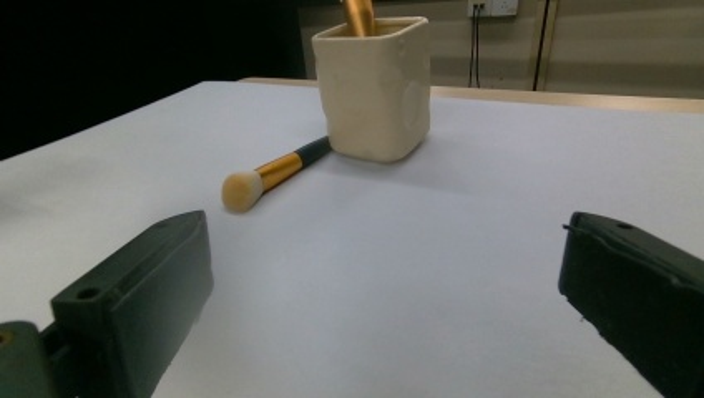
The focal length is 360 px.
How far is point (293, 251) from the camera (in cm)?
24.2
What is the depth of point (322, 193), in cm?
29.8
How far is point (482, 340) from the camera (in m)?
0.170
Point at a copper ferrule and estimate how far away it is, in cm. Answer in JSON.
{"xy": [283, 168], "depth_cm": 31.6}
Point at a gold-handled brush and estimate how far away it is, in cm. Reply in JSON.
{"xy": [248, 184], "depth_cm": 28.5}
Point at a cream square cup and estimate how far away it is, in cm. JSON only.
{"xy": [372, 70], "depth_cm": 27.3}
